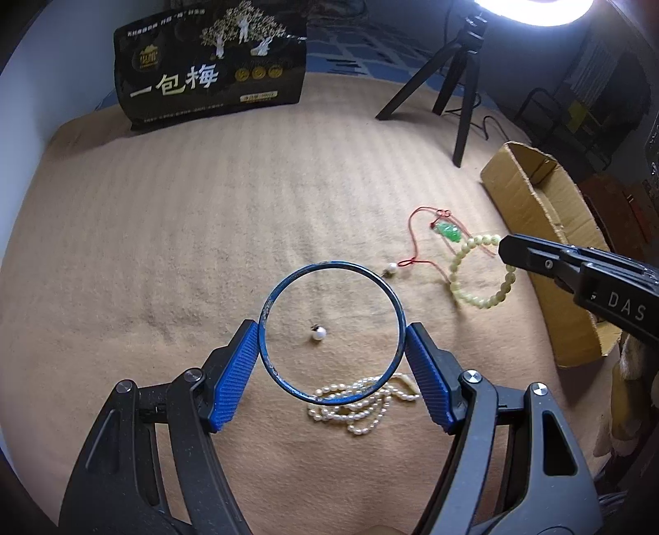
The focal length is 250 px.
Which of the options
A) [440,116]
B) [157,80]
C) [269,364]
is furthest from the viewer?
[440,116]

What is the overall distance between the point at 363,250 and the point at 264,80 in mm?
237

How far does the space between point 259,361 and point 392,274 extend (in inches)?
4.60

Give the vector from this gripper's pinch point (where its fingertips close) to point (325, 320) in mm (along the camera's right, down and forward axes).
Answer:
(-3, 7, 38)

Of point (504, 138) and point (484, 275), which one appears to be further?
point (504, 138)

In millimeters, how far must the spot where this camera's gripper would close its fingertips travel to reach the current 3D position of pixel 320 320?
39

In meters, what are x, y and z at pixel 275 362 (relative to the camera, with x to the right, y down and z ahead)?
(-0.035, 0.066, 0.151)

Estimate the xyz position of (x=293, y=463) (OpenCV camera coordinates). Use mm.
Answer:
(-23, 128, 120)

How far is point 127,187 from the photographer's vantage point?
7.59 inches

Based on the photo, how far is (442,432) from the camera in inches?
5.45

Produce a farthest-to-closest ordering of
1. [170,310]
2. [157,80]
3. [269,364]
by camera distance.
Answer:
[157,80], [170,310], [269,364]

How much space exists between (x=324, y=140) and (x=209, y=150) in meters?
0.125

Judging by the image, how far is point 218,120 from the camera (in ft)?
0.833

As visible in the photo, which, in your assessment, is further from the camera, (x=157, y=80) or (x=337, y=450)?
(x=157, y=80)

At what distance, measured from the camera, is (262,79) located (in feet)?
0.786

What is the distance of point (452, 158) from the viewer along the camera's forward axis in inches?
11.24

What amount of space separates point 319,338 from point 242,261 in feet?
0.258

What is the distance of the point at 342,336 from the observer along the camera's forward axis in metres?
0.165

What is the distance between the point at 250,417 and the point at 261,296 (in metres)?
0.083

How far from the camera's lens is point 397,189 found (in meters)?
0.237

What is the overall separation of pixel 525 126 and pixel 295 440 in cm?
216.2

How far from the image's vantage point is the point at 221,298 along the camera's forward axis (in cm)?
16.4

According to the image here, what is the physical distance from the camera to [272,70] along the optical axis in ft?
0.765

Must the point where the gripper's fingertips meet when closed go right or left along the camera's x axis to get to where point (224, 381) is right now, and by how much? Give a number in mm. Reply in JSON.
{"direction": "left", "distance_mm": 35}

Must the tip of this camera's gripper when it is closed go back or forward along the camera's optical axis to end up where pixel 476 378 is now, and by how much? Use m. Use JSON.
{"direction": "back", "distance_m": 0.061}

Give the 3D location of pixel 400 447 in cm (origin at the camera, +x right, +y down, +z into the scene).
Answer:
(4.8, 12.8, 13.2)

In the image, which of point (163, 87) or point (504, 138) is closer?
point (163, 87)
